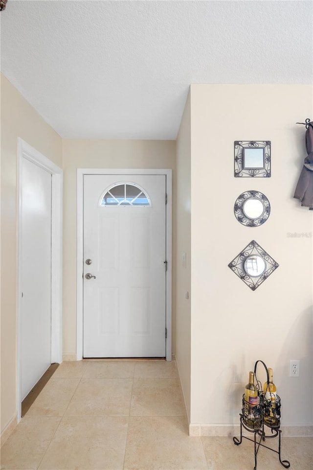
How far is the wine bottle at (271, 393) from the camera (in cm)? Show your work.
Opposite edges: (269, 367), (271, 427)
Real size: about 37.0 cm
Apparent size = sqrt((271 - 269)^2 + (427 - 367)^2) = 60 px
Focal length: about 290 px
Distance = focal length * real size / apparent size = 290 * 37.0 / 60 = 178.8 cm
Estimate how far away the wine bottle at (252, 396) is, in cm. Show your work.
Opposite edges: (251, 371), (251, 428)
Real size: about 35.2 cm
Apparent size = 428 - 371 = 57 px
Distance = focal length * real size / apparent size = 290 * 35.2 / 57 = 179.1 cm
